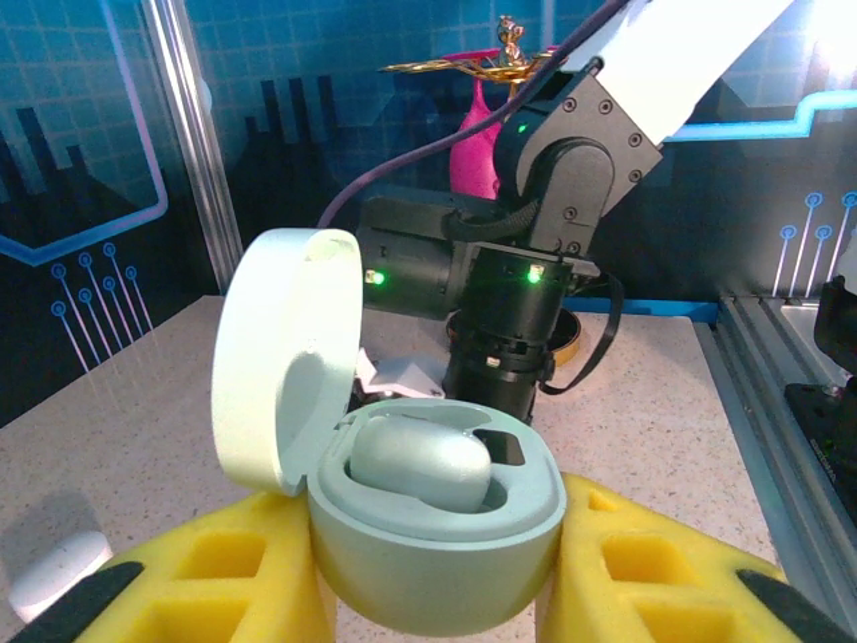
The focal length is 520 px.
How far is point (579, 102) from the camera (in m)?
0.241
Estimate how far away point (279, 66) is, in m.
0.696
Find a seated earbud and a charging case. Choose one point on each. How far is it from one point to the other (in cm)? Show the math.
Seated earbud: pixel (426, 461), depth ≈ 7.6 cm
Charging case: pixel (426, 569), depth ≈ 6.8 cm
Offset in the image plane ≈ 1.2 cm
Depth offset = 7.6 − 6.8 = 0.8 cm
Total distance = √(offset in the image plane² + depth offset²) = √(1.2² + 0.8²) = 1.4 cm
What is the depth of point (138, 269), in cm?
69.9
